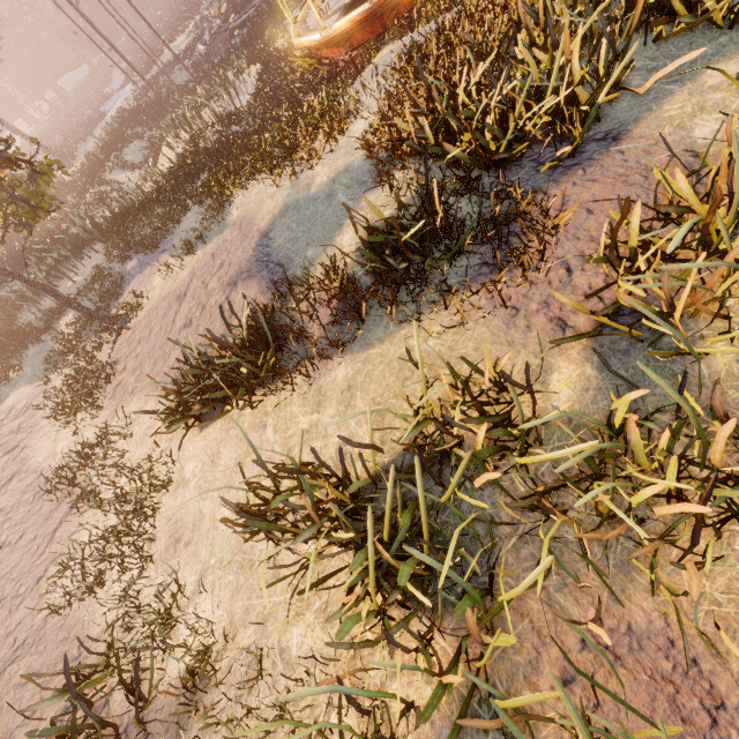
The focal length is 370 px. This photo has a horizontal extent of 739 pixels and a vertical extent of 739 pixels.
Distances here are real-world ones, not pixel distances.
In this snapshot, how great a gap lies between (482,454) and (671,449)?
54.0 inches

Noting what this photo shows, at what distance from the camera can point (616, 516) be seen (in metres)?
3.07

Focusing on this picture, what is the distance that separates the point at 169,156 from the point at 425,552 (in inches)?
938

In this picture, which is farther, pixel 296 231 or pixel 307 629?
pixel 296 231

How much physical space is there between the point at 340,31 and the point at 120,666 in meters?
16.7

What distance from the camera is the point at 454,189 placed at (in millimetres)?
5605

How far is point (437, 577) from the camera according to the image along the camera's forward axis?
143 inches

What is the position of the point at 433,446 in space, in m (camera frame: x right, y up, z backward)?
(0.72, -0.86, -4.12)

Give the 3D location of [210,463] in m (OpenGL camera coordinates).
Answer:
(-2.64, -1.56, -6.14)

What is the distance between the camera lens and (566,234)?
453cm

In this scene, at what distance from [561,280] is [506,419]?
1803 millimetres

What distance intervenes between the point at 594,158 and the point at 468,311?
2606 millimetres

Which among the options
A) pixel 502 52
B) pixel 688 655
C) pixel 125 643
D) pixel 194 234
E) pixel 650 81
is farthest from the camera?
pixel 194 234

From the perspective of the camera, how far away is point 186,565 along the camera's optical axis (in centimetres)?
531

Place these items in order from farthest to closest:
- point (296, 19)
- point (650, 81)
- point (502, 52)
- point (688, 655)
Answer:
1. point (296, 19)
2. point (502, 52)
3. point (650, 81)
4. point (688, 655)

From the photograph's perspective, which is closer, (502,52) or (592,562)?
(592,562)

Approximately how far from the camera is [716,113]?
13.8 feet

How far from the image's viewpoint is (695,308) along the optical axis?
131 inches

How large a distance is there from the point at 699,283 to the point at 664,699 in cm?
346

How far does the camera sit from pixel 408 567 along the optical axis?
3252 mm

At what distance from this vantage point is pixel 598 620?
9.52 ft

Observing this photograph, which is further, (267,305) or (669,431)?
(267,305)

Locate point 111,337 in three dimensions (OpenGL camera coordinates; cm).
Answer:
(-748, 92, -1071)
